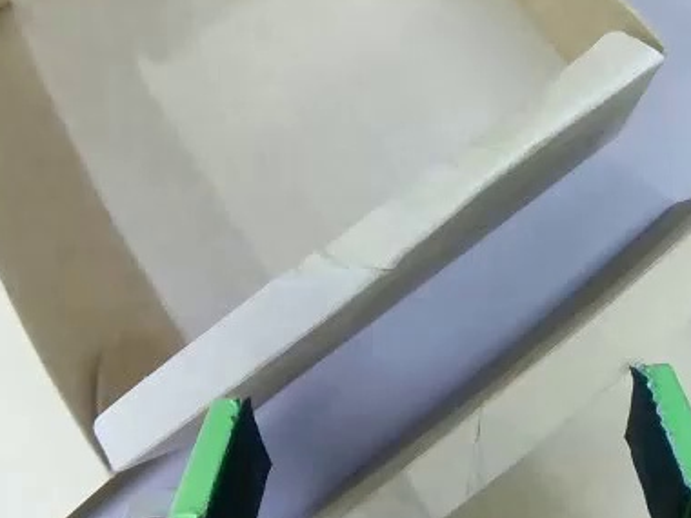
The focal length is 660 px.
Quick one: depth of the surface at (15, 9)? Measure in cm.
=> 29.5cm
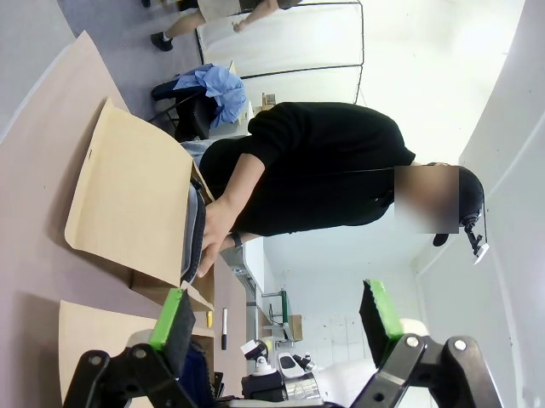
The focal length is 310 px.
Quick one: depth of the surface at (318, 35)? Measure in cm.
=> 250.8cm
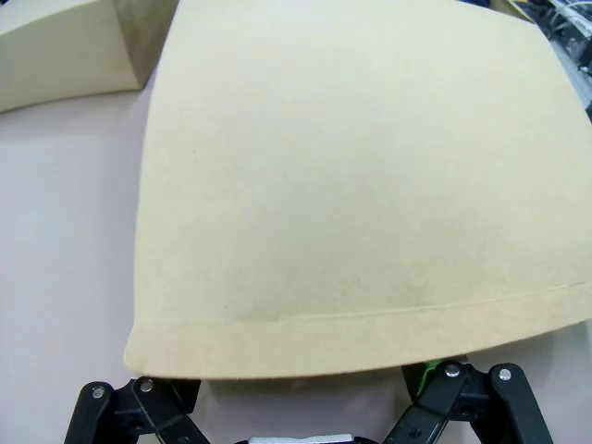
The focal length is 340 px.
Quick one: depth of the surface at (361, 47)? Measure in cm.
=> 13.5cm
